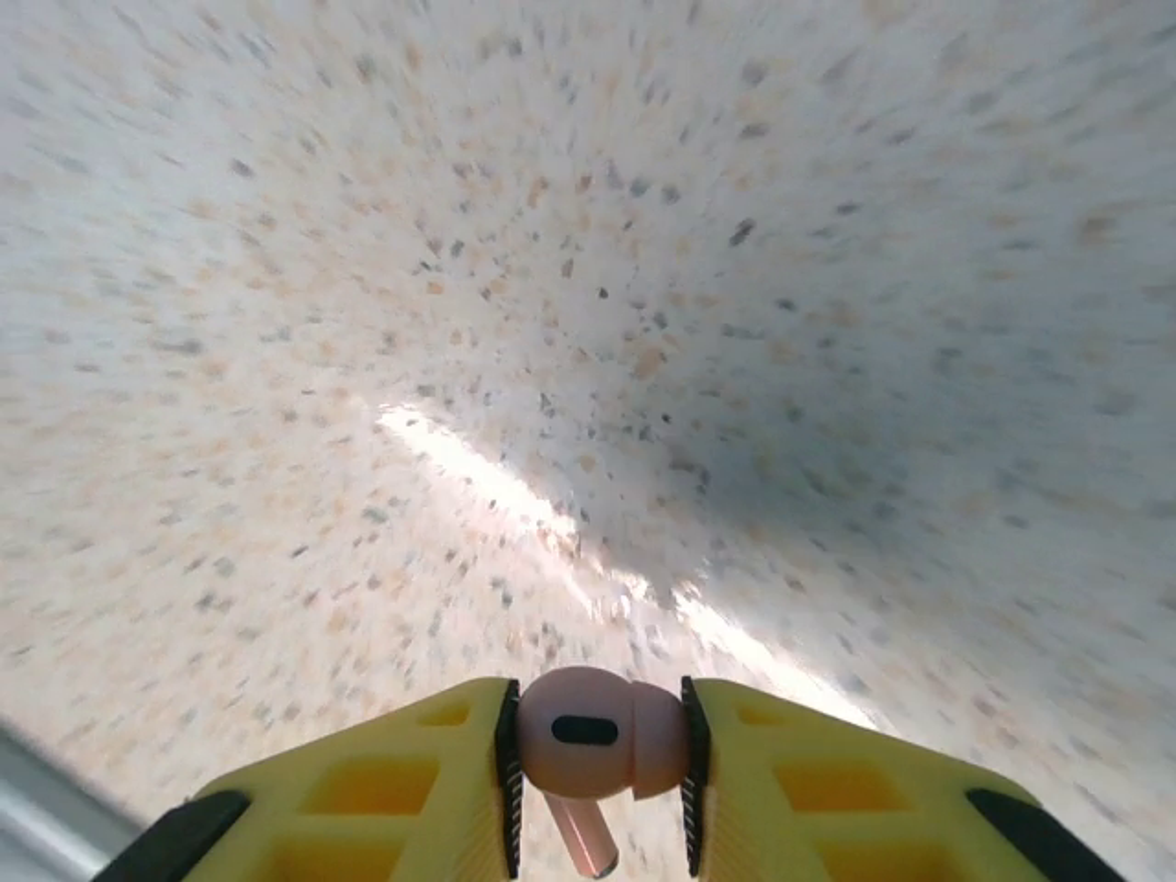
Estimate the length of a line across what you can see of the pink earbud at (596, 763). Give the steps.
Actual size ≈ 1.9 cm
Endpoints: (545, 792), (684, 714)
Size in the image = √((684 - 545)² + (792 - 714)²) = 159 px
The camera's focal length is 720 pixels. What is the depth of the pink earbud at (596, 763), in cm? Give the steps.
Distance from the camera = focal length · actual size / size in the image = 720 · 1.9 / 159 = 8.6 cm
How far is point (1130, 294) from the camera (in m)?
0.098
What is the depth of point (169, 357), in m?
0.137
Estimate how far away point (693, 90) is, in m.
0.105
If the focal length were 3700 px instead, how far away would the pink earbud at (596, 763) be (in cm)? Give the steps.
Distance from the camera = focal length · actual size / size in the image = 3700 · 1.9 / 159 = 44.2 cm
